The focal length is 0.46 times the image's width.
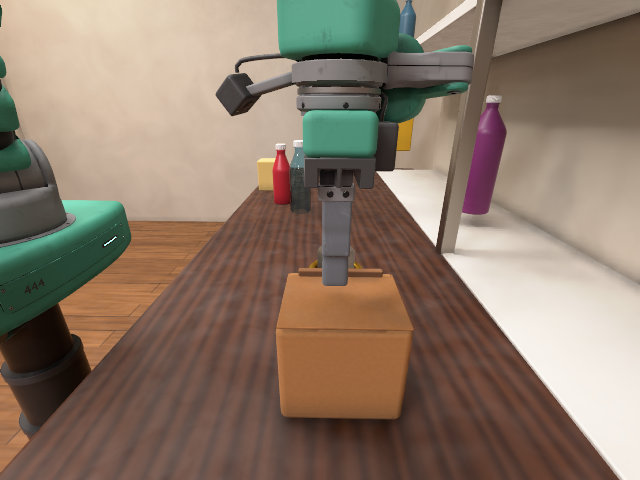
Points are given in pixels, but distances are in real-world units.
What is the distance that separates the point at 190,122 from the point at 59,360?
2.960 meters

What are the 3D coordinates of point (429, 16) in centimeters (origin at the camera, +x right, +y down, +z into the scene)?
(75.3, -153.7, 211.2)

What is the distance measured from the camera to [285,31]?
20.0 centimetres

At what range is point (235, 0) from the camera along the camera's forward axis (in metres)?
2.668

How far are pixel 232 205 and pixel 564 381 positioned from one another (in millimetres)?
3326

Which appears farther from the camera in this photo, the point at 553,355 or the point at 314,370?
the point at 553,355

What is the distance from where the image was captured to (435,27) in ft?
2.515

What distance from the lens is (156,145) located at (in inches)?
124.47

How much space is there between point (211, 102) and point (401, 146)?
6.868ft

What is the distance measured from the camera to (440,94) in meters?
0.235

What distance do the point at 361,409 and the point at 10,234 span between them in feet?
1.774

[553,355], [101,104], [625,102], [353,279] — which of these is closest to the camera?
[353,279]

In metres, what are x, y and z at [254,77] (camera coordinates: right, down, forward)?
(-0.618, -1.534, 2.899)

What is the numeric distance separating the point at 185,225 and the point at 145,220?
53.3cm

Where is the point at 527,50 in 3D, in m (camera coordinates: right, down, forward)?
(0.616, -0.563, 0.912)

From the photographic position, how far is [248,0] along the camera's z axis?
2.666 metres

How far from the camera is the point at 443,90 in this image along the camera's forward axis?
0.735 ft

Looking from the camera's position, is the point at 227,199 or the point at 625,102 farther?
the point at 227,199

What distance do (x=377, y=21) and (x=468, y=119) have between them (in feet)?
1.601

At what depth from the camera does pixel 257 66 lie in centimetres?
286.3

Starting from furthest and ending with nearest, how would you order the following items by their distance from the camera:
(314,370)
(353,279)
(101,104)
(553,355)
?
(101,104) > (553,355) > (353,279) > (314,370)

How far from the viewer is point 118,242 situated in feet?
2.002
